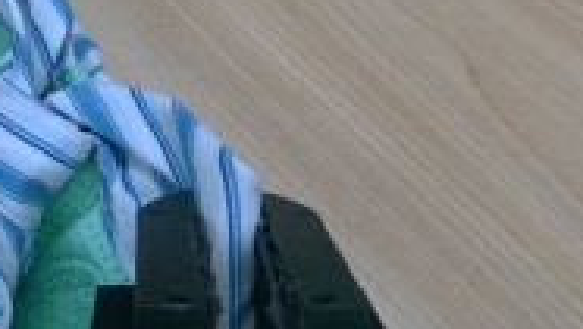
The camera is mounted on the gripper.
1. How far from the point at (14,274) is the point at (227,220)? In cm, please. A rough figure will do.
My estimate is 3 centimetres.
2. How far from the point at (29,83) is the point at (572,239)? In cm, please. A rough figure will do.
My estimate is 15 centimetres.
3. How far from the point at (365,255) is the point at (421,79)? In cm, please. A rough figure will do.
My estimate is 6 centimetres.
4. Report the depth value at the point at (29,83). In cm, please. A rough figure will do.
Looks like 9 centimetres.
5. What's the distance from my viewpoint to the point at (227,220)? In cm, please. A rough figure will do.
Somewhere near 9 centimetres.
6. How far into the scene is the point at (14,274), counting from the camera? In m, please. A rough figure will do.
0.09 metres, roughly.
